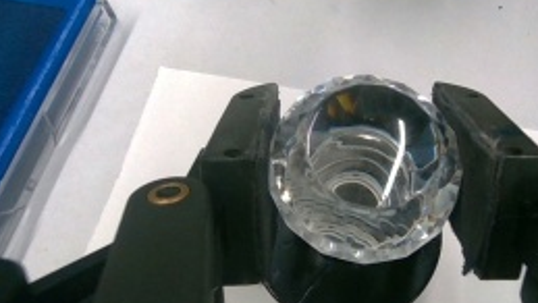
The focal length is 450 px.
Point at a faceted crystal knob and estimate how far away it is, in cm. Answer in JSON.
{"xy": [364, 177], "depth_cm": 8.4}
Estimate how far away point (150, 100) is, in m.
0.17
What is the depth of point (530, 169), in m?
0.07
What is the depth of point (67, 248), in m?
0.14
